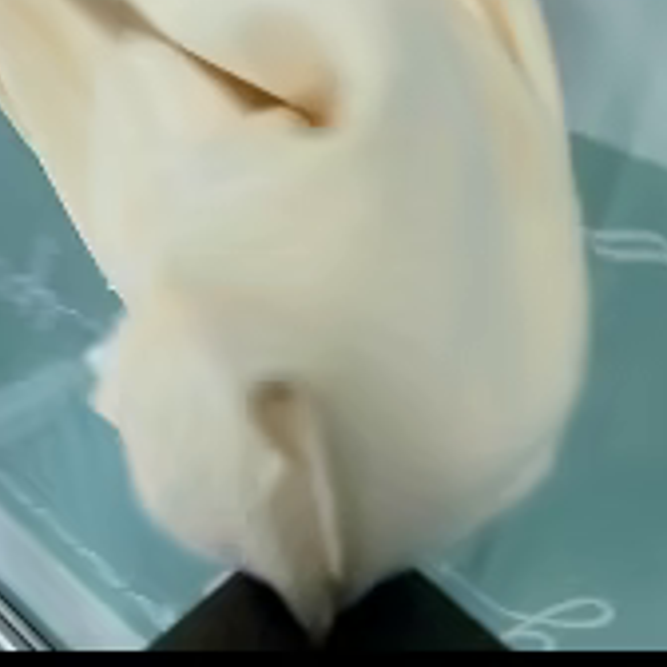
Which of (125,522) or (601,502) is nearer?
(601,502)

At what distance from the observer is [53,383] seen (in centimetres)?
39.9

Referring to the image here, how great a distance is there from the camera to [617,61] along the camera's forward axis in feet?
0.631

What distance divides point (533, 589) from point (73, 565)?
25.9 centimetres

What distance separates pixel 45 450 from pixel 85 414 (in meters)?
0.045

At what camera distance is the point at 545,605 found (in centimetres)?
24.9

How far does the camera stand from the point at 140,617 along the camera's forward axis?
40.4 centimetres

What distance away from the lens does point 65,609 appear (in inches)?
17.72

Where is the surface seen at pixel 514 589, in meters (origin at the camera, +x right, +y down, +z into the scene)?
(0.051, 0.073, 0.257)

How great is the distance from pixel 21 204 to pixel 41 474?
13.2cm

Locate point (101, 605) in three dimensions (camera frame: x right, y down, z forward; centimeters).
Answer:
(-11.0, 12.9, 42.4)

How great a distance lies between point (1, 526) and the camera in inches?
18.59

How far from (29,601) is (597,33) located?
16.11 inches

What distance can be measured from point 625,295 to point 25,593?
37.9 cm

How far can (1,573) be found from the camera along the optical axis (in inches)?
19.22

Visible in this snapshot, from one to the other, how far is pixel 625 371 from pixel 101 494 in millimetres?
257

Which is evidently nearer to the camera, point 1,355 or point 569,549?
point 569,549

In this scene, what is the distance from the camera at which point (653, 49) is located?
187 mm

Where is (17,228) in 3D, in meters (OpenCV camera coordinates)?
(-0.133, -0.044, 0.383)

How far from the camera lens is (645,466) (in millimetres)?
218
